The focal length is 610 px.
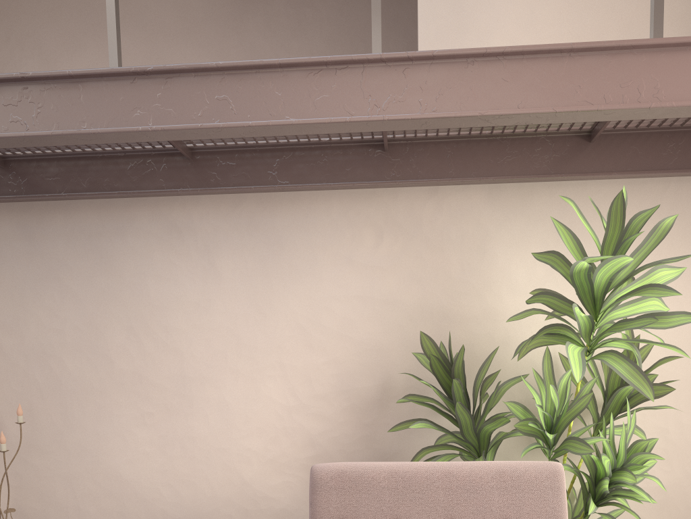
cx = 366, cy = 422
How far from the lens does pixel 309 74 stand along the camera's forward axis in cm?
198

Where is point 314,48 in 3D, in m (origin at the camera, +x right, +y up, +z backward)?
(-0.37, 2.69, -4.39)

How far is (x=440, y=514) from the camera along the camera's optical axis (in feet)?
6.06

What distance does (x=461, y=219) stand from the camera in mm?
2674

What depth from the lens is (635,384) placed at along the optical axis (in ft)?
6.35

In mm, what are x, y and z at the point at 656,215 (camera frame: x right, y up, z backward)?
(1243, 885, -2616)

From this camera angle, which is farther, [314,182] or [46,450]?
[46,450]

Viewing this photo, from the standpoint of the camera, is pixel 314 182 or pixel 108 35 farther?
pixel 314 182

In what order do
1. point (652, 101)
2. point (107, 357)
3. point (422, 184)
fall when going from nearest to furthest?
point (652, 101)
point (422, 184)
point (107, 357)

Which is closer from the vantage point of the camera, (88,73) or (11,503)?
(88,73)

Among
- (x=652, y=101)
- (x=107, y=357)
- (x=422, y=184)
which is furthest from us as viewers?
(x=107, y=357)

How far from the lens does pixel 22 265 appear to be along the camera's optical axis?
111 inches

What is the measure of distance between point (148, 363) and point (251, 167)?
997 millimetres

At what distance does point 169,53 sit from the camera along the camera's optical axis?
4.46 meters

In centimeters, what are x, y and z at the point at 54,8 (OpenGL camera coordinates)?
(-229, 304, -449)

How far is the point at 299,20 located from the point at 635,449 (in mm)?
3975

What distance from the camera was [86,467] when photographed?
2895 millimetres

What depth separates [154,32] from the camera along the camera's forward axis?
14.6 ft

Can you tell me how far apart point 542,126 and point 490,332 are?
2.84ft

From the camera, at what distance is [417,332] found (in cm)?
273

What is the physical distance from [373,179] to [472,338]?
32.2 inches

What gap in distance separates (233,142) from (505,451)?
71.1 inches

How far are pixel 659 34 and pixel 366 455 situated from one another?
6.11 ft
